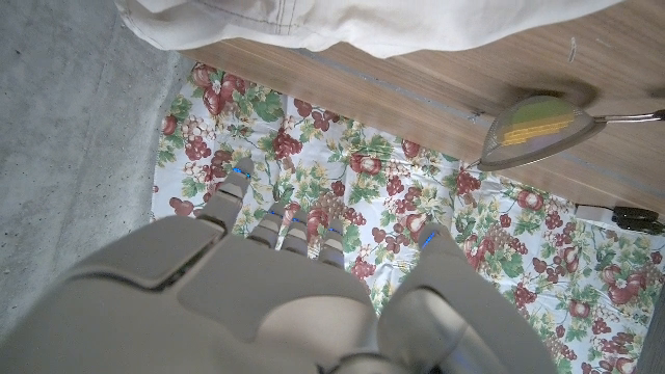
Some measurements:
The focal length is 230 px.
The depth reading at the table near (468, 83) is 33.3 cm.
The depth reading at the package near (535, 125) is 29.9 cm.
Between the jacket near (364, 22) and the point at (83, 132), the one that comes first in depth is the jacket near (364, 22).
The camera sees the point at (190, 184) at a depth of 61.4 cm.
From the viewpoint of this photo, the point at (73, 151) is 39.8 cm away.
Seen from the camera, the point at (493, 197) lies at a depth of 73.2 cm.
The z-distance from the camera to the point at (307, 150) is 67.0 cm.
